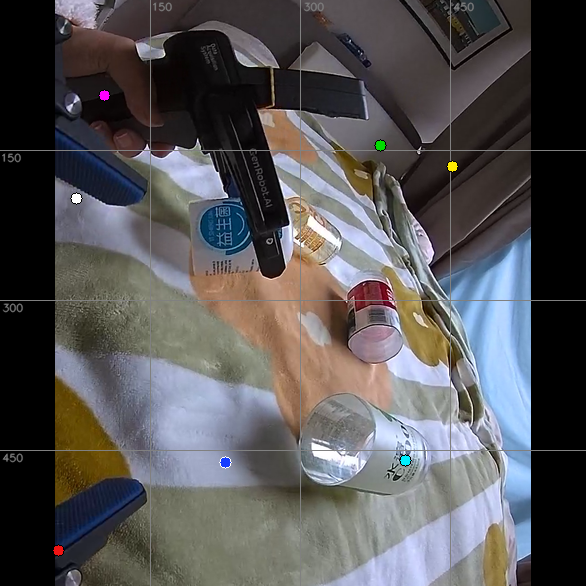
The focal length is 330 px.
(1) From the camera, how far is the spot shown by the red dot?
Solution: 4.4 cm
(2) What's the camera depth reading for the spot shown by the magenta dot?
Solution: 13.9 cm
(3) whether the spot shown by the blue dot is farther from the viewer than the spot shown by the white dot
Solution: no
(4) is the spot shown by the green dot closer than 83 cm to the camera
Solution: no
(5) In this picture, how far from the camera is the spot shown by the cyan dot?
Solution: 19.7 cm
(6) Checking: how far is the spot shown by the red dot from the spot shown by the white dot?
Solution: 22.4 cm
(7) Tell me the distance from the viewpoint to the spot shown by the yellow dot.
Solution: 118.4 cm
